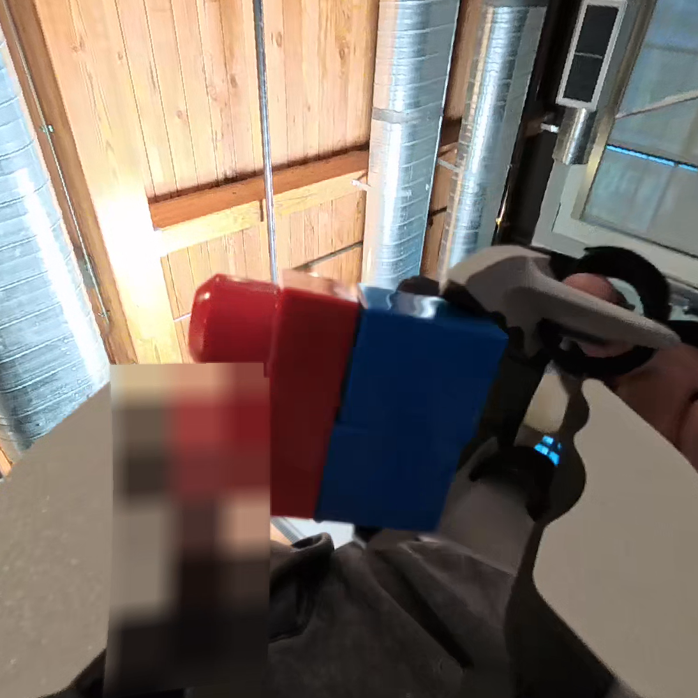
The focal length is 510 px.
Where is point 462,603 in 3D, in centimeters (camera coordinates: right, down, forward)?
(10.7, 24.4, 45.7)

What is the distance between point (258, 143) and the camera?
3.145m

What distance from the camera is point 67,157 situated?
203.0 cm

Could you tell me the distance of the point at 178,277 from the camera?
10.205 feet

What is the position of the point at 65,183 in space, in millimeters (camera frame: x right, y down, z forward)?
(-1126, -631, 2157)

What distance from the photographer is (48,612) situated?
6.4 centimetres

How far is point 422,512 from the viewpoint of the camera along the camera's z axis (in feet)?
0.475

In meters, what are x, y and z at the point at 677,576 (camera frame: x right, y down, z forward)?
(0.046, 0.032, 0.068)

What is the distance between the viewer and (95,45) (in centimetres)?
186.2

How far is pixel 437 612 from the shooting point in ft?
1.490

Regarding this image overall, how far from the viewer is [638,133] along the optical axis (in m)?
4.836

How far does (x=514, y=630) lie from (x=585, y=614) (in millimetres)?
12

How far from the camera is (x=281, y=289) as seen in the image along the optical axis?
0.419 feet
